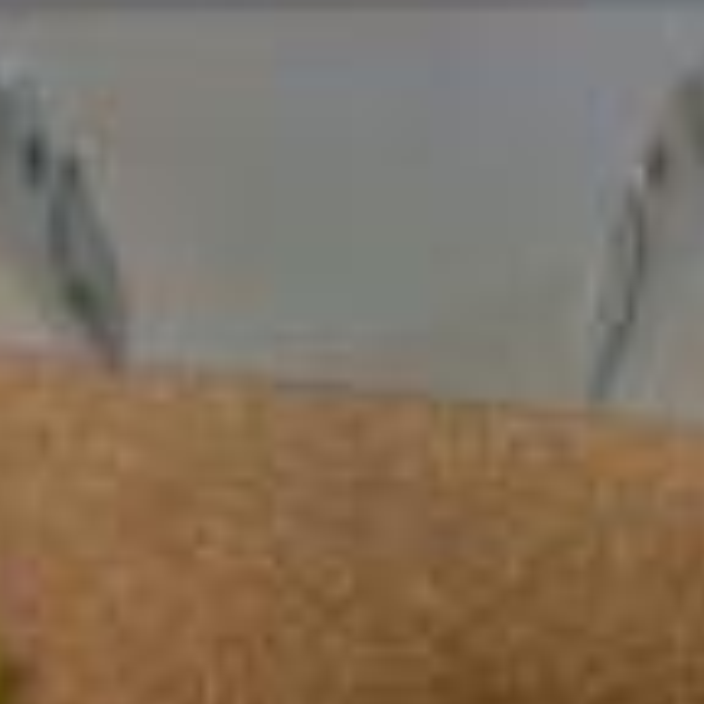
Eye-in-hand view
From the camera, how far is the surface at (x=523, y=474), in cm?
32.5 cm
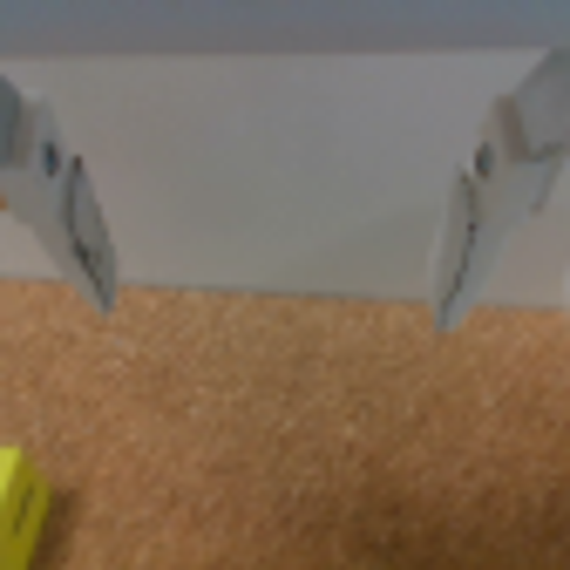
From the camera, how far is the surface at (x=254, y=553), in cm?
26.1 cm
